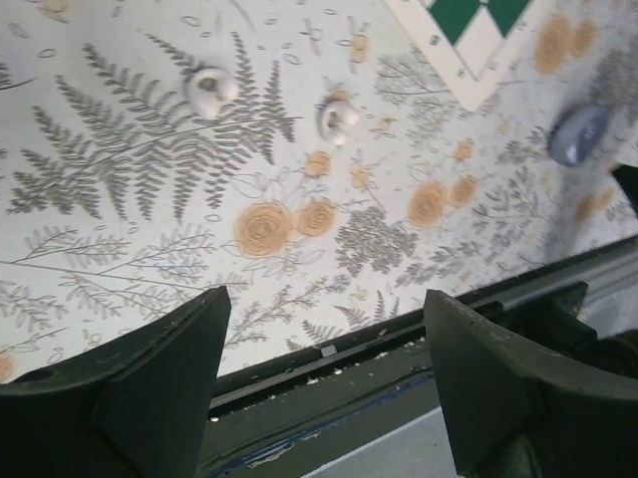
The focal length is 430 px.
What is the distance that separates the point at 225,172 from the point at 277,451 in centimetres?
26.3

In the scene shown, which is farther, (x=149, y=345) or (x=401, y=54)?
(x=401, y=54)

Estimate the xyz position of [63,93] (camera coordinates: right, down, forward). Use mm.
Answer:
(-120, -69, 204)

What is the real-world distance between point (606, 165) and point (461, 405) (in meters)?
0.489

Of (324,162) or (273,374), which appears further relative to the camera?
(273,374)

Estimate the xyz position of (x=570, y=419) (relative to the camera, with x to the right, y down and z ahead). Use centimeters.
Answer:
(3.6, 2.6, 5.9)

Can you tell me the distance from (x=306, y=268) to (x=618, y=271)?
0.538m

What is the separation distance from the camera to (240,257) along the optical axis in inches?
11.37

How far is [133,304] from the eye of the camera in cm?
26.4

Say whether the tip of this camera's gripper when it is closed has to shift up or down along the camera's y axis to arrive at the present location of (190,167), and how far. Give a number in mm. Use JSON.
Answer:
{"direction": "up", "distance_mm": 61}

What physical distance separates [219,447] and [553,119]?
417 mm

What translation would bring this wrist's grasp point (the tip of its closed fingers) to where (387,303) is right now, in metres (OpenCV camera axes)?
(0.059, 0.037, 0.233)

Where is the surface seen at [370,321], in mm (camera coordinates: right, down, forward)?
(46, 73, 381)

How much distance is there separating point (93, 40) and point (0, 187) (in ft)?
0.272

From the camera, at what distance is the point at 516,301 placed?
0.491m

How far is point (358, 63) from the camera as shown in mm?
273

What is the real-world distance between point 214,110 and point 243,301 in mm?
135

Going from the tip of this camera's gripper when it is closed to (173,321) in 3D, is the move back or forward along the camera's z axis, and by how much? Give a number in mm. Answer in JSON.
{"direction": "back", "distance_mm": 39}

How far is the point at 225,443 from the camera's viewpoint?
0.350 metres

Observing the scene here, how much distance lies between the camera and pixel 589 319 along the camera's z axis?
628mm

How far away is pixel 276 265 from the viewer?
1.003 feet

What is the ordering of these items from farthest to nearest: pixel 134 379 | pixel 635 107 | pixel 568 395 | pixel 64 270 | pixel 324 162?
1. pixel 635 107
2. pixel 324 162
3. pixel 64 270
4. pixel 134 379
5. pixel 568 395

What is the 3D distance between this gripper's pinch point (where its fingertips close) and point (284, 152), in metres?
0.147

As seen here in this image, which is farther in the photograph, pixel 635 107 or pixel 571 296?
pixel 571 296

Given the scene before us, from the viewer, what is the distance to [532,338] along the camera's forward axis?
1.648 feet

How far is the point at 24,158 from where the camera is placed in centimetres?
20.7

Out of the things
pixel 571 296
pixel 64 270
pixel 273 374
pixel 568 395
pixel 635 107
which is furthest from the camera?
pixel 571 296
